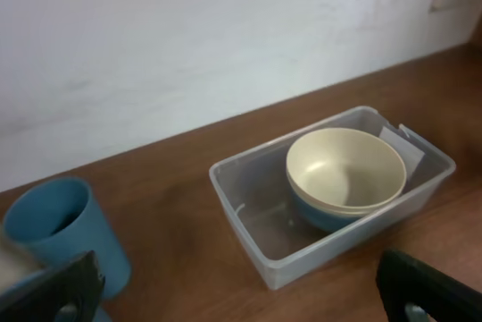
Estimate how far the container at (257, 223) sits to the left or right of the gripper tips.
Answer:
right: 2.6 centimetres
Robot, is the bowl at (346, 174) under 30 centimetres from your finger tips? True or false?
Answer:
false
If the end effector travels 20 centimetres straight along where it's pointed, does it stop short of the container at (257, 223)? True or false?
Answer:
true
